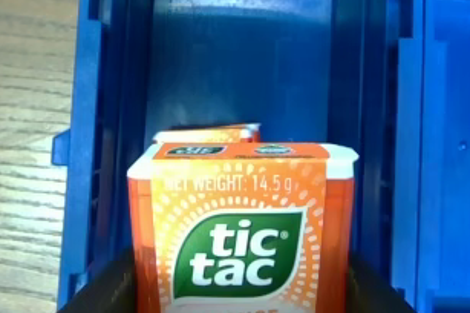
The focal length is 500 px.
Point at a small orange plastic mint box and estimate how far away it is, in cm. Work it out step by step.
Location: (239, 204)
Edge pixels: (135, 256), (346, 256)
Size in the image = 346 - 135 = 211 px
Real size ~ 3.0 cm
Distance from the camera = focal length * real size / size in the image = 500 * 3.0 / 211 = 7.1 cm
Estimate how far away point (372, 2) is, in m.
0.17
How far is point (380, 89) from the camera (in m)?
0.15
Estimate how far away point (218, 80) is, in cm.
21.8
